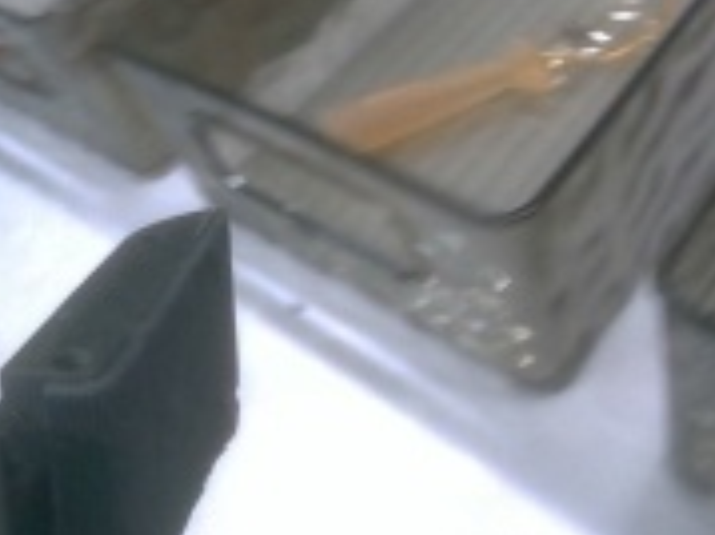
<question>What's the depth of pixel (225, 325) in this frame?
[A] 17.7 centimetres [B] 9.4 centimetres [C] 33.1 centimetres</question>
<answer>[B]</answer>
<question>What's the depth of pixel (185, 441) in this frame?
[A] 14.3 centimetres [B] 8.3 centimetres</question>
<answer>[B]</answer>
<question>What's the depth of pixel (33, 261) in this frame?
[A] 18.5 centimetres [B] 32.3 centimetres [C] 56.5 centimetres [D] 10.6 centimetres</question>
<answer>[B]</answer>
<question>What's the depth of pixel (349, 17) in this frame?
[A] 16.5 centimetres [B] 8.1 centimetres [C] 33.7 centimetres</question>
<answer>[C]</answer>
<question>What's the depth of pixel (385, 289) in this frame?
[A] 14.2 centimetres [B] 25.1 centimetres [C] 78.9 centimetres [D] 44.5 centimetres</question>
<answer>[B]</answer>
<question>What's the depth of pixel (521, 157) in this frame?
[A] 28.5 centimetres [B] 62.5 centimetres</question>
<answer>[A]</answer>
